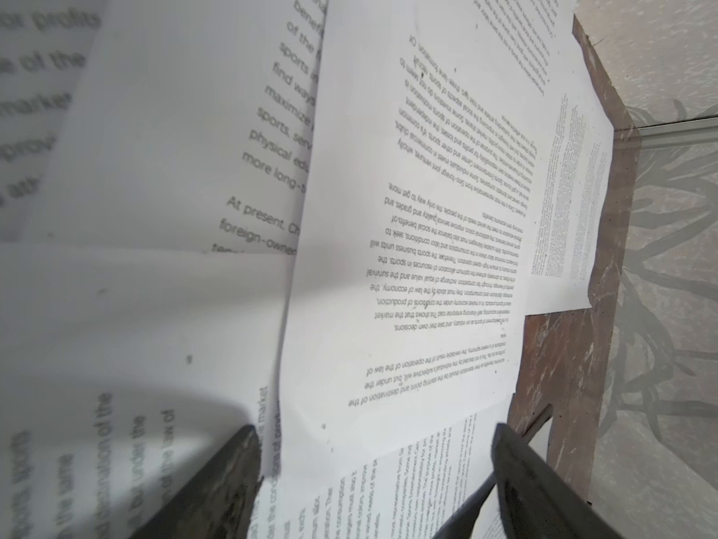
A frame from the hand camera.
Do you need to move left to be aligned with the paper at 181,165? yep
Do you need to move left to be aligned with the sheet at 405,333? nope
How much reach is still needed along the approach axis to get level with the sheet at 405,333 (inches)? 2.1 inches or so.
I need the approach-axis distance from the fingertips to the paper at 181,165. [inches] Estimated 0.7 inches.
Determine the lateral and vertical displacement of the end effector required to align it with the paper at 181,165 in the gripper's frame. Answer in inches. You'd move 1.9 inches to the left and 3.0 inches up.
